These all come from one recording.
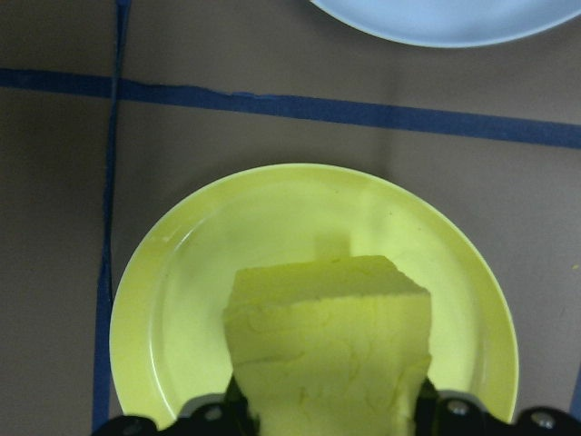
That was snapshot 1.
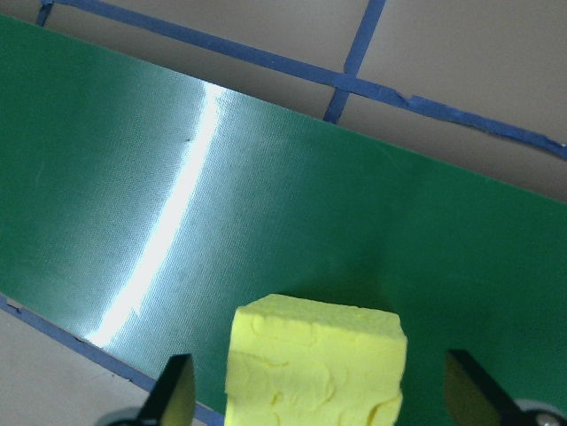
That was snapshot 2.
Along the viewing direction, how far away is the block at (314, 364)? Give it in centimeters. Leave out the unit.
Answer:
14.9
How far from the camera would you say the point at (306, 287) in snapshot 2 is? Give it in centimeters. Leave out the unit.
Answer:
19.0
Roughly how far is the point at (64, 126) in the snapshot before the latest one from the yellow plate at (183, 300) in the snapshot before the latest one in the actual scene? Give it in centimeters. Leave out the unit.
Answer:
11.4
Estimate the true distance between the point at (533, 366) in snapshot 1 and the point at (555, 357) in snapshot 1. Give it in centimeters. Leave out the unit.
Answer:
1.2
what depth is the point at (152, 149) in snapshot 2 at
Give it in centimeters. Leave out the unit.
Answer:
21.1
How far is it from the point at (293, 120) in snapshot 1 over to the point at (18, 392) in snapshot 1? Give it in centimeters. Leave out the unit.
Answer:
23.5
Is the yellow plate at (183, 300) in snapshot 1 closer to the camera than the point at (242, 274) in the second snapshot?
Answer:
No
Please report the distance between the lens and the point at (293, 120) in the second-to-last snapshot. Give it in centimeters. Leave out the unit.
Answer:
21.3
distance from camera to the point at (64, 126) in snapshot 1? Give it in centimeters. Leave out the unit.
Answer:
22.6
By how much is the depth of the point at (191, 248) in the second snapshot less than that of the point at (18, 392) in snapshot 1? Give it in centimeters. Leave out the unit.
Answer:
5.2
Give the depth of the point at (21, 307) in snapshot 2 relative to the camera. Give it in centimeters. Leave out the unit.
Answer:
31.7
